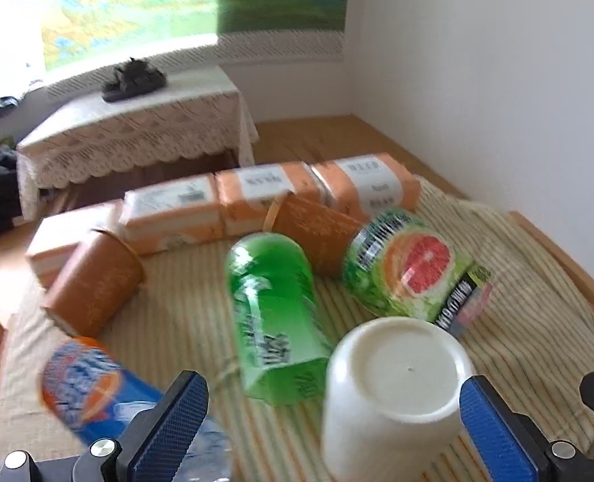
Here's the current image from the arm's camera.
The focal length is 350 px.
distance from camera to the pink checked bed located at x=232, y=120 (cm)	No pink checked bed visible.
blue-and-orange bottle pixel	x=106, y=395
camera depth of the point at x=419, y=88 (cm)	124.4
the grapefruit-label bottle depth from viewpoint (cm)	23.4
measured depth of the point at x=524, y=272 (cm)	32.4
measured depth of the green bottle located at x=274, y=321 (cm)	21.5
